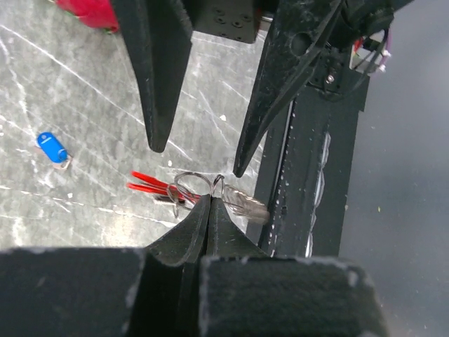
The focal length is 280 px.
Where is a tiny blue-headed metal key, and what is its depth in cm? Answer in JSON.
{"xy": [49, 143], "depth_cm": 37.1}
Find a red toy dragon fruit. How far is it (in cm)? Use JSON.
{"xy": [95, 13], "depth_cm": 33.8}
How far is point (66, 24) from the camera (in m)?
0.393
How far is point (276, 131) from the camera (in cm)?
44.0
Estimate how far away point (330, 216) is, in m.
0.437
